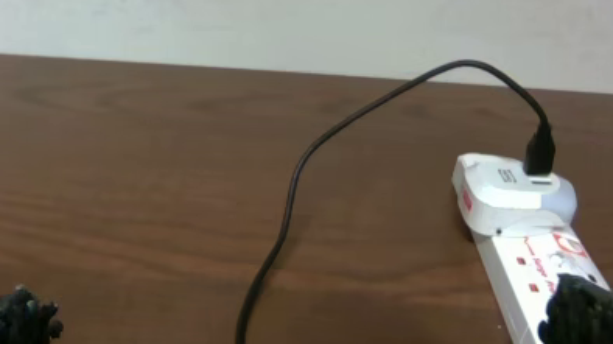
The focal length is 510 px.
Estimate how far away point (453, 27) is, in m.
0.578
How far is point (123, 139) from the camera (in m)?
0.471
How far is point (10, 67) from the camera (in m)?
0.604
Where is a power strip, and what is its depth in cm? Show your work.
Position in the image: (515, 206)
Edges: (493, 287), (586, 250)
Span in the image = √((586 − 493)² + (287 − 250)²) = 100 px
Actual span ≈ 6.4 cm
Distance from the camera = focal length × actual span / span in the image = 510 × 6.4 / 100 = 32.6 cm
